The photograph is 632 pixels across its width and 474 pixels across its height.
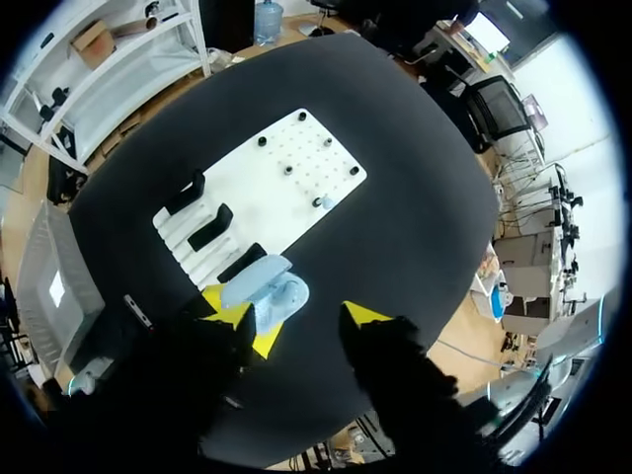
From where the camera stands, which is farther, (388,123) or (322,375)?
(388,123)

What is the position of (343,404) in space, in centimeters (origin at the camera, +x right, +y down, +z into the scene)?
(6.7, 29.7, 26.0)

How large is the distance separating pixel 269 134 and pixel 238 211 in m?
0.127

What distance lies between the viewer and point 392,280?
303 millimetres

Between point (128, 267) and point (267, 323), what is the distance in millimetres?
264

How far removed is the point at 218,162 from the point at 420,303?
1.305 ft

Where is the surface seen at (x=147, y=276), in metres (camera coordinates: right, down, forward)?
(-0.226, 0.067, 0.235)

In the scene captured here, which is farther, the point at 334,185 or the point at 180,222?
the point at 334,185

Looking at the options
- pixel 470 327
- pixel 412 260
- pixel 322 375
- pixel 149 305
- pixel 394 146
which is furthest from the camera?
pixel 470 327

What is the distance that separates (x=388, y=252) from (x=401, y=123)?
0.869 ft

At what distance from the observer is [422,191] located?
1.107 ft

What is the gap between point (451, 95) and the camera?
3.299 feet

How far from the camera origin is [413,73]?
1.411 metres

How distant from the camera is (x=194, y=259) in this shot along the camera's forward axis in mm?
249

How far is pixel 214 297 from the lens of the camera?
0.119 m

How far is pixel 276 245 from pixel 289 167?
10.9 centimetres

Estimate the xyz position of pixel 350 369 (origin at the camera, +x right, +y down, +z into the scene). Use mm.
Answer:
(73, 220, 271)

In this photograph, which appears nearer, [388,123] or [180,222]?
[180,222]

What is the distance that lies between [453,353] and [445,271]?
1467 mm

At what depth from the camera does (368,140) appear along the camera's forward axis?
328 millimetres

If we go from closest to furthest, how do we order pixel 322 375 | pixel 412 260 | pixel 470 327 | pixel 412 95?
pixel 322 375 → pixel 412 260 → pixel 412 95 → pixel 470 327

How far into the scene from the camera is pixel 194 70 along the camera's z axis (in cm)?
103.3

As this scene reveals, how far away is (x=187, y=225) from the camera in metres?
0.252
